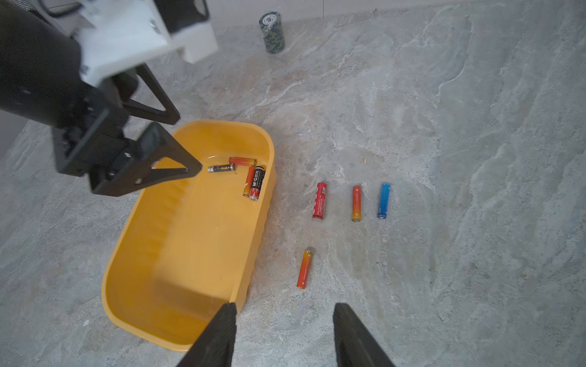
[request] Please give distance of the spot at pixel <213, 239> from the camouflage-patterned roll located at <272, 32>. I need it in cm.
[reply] 35.7cm
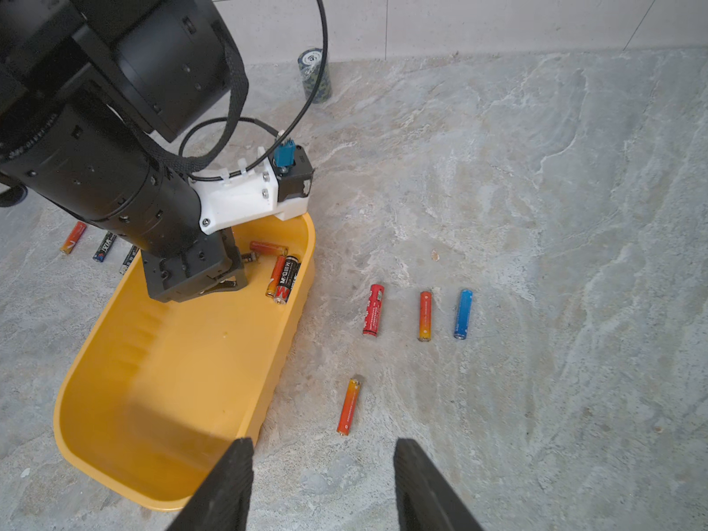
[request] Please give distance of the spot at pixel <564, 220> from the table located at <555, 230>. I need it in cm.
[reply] 1.5cm
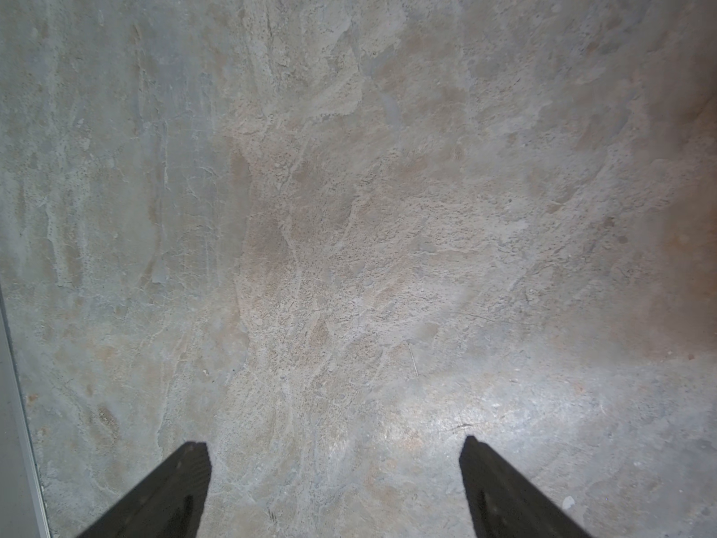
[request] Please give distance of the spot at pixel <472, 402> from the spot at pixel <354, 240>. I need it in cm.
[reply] 13.0cm
